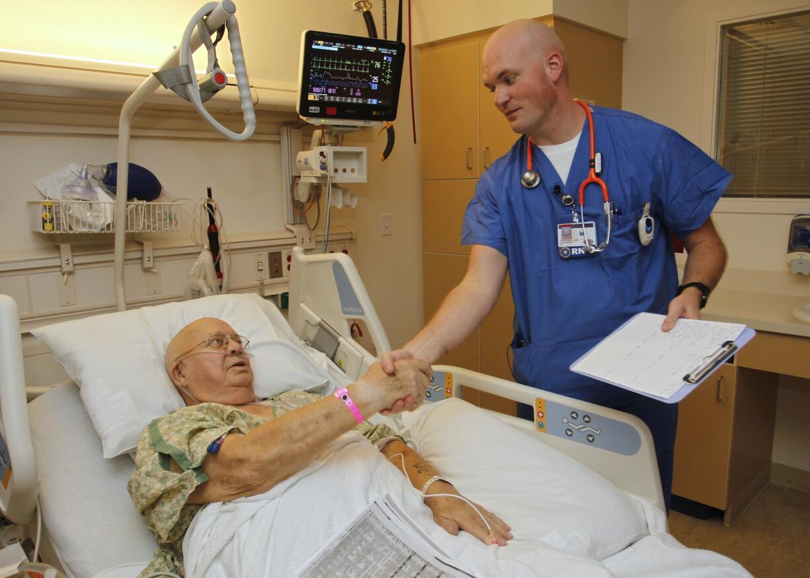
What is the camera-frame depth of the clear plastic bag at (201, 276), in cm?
235.0
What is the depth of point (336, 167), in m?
2.467
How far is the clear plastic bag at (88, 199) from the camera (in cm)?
205.7
